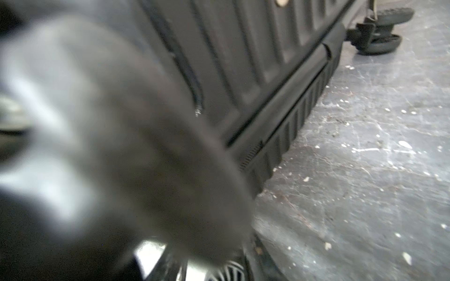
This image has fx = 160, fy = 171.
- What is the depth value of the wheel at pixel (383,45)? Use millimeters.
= 239
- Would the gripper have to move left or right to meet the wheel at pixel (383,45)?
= right
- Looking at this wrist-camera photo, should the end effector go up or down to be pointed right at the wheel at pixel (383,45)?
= up
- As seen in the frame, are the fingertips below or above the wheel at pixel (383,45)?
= below
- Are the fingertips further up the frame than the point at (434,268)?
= yes
